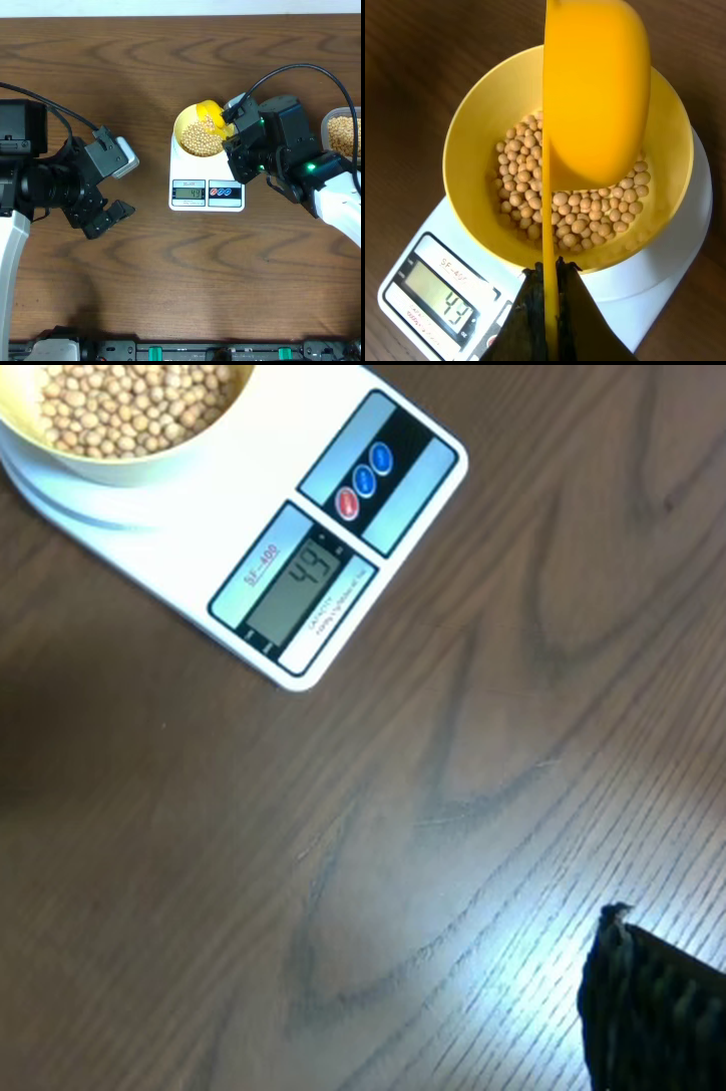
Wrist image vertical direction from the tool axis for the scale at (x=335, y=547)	up
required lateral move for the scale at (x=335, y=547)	right
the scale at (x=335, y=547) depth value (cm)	31
